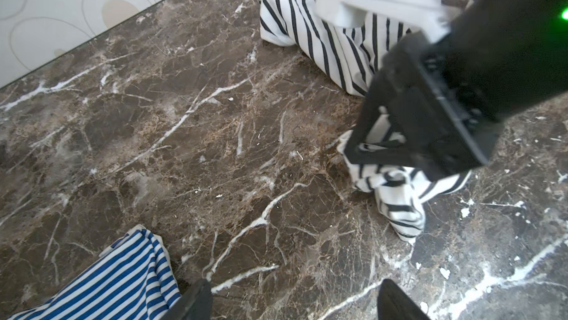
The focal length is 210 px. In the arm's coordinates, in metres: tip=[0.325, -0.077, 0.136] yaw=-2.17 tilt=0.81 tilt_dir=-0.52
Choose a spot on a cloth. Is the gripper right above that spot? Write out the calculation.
Cloth: at (96, 317)
Going straight down, the gripper lands at: (305, 266)
Error right in the image ≈ -0.189 m
Error up in the image ≈ -0.039 m
Image right, in the arm's axes = (cos(yaw), sin(yaw)) = (cos(-2.17), sin(-2.17)) = (-0.564, -0.826)
Image up, in the arm's axes = (-sin(yaw), cos(yaw)) = (0.826, -0.564)
Move = error right × image right + error up × image up = -0.189 × (-0.564, -0.826) + (-0.039) × (0.826, -0.564) = (0.074, 0.178) m
Target = tip + move = (0.325, -0.077) + (0.074, 0.178) = (0.399, 0.101) m
Distance to move = √(0.074² + 0.178²) = 0.193 m
Lined up (within 0.02 m)? 0.193 ≥ 0.02, so no
